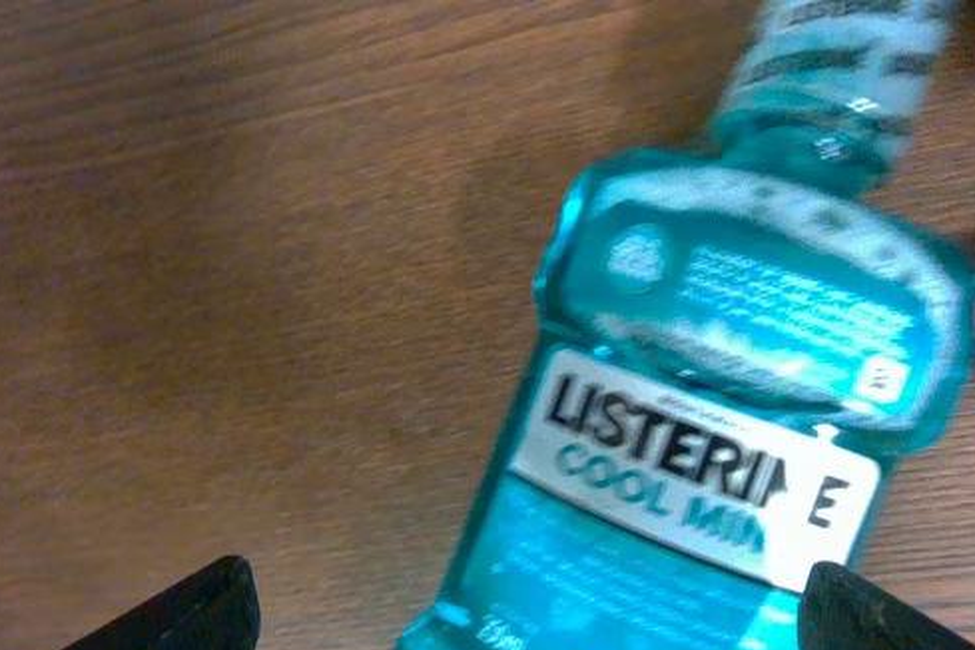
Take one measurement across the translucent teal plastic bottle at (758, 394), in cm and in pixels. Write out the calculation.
Real size: about 6.7 cm
Edges: (540, 312), (908, 451)
Size in the image = sqrt((908 - 540)^2 + (451 - 312)^2) = 393 px
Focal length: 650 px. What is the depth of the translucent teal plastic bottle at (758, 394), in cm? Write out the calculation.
Distance = focal length * real size / size in the image = 650 * 6.7 / 393 = 11.1 cm
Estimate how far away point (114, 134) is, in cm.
18.1
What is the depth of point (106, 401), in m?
0.18
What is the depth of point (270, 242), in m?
0.17
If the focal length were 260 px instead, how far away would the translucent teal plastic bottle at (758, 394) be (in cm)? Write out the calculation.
Distance = focal length * real size / size in the image = 260 * 6.7 / 393 = 4.4 cm
